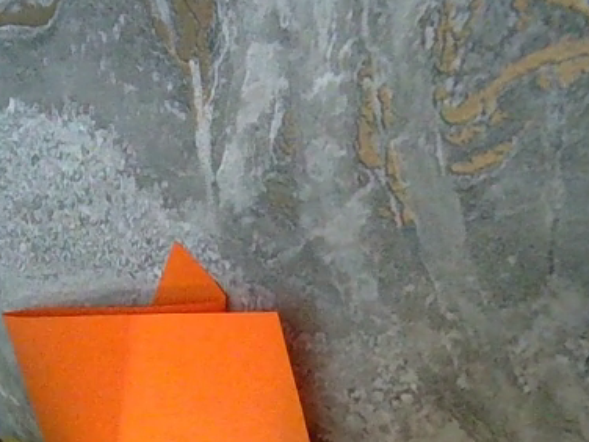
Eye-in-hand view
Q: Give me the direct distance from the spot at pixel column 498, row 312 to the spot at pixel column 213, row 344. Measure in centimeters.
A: 4.9
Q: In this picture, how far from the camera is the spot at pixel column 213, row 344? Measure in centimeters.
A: 10.3
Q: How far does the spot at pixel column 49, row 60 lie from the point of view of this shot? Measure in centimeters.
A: 12.3
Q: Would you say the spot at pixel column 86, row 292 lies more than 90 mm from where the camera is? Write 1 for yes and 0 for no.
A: 1
